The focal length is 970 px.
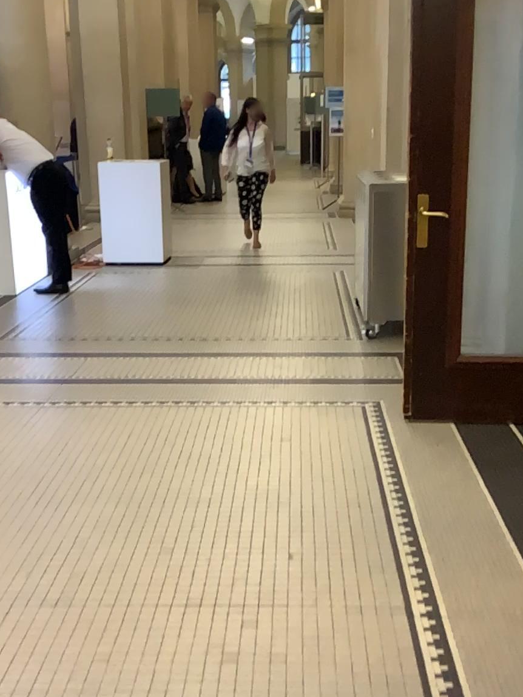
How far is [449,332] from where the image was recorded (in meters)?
4.49

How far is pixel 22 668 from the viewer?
2.59m

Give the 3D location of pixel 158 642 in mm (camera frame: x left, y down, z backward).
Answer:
(288, 821, -2703)

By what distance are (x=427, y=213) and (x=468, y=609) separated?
2.06 meters

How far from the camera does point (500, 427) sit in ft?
14.5

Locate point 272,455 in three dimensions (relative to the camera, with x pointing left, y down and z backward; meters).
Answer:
(-0.05, 0.46, -4.16)

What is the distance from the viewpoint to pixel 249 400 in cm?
493

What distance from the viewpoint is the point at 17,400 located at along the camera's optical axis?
4.90 metres

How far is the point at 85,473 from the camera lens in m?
3.96

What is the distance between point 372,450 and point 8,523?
1577 mm

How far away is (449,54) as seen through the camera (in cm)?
417

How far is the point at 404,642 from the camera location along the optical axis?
8.82 feet

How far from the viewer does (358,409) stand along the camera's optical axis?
15.6 feet

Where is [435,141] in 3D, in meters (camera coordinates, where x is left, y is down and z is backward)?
(-0.77, -0.92, -4.27)
